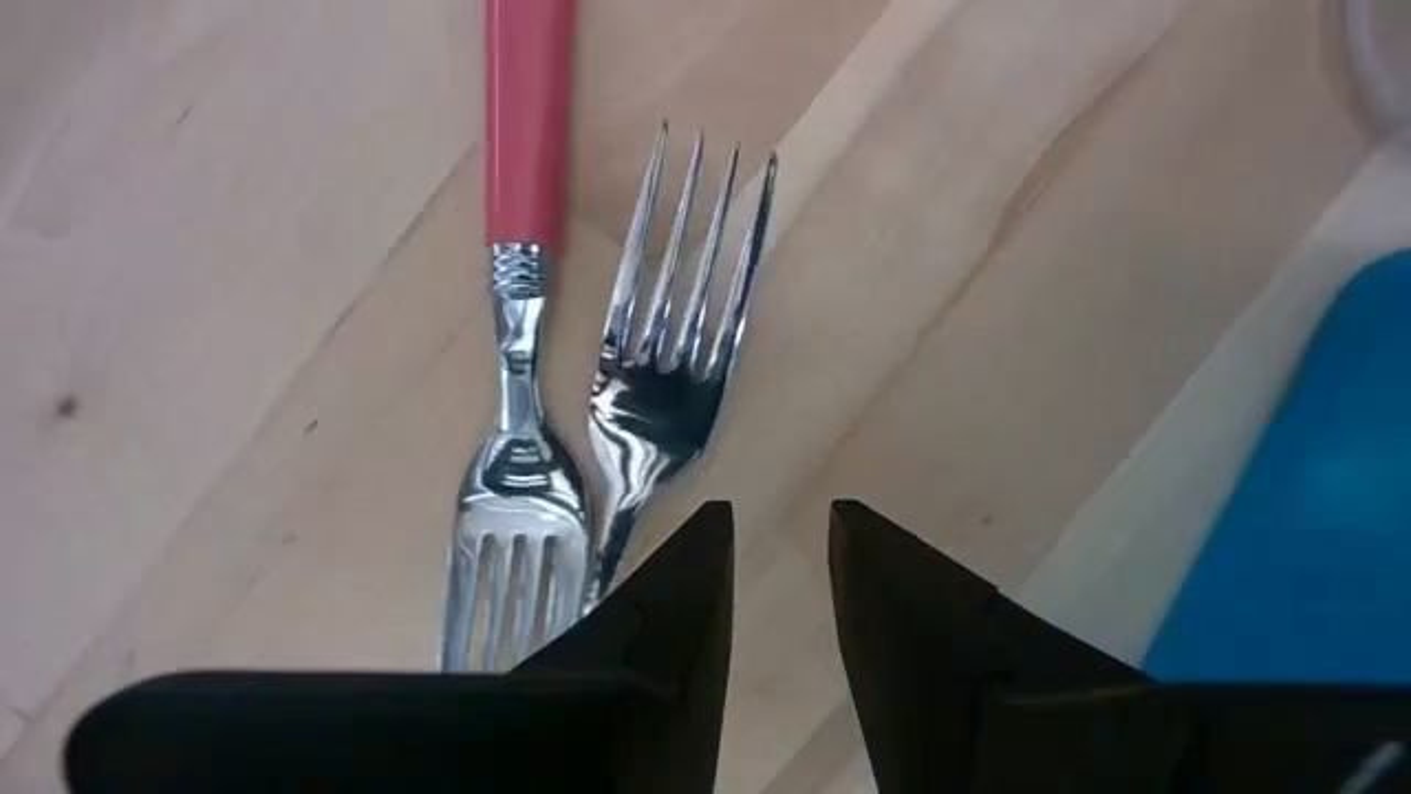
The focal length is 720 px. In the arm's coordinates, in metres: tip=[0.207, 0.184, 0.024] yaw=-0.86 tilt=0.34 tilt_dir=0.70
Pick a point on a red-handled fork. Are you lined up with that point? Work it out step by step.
Red-handled fork: pixel (525, 263)
Going straight down, the gripper lands at: (762, 497)
Offset right in the picture ≈ -0.045 m
Offset up in the picture ≈ 0.046 m
Picture right, in the arm's axes = (cos(yaw), sin(yaw)) = (cos(-0.86), sin(-0.86)) = (0.652, -0.758)
Picture up, in the arm's axes = (-sin(yaw), cos(yaw)) = (0.758, 0.652)
Move = offset right × picture right + offset up × picture up = -0.045 × (0.652, -0.758) + 0.046 × (0.758, 0.652) = (0.006, 0.064) m
Target = tip + move = (0.207, 0.184) + (0.006, 0.064) = (0.213, 0.248) m
Length of the move = √(0.006² + 0.064²) = 0.064 m
Lined up (within 0.02 m)? 0.064 ≥ 0.02, so no
